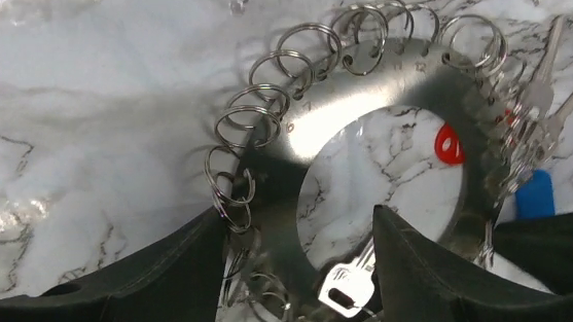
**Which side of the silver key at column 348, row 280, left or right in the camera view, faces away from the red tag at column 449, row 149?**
left

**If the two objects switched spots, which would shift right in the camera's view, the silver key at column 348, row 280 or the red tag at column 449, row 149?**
the silver key

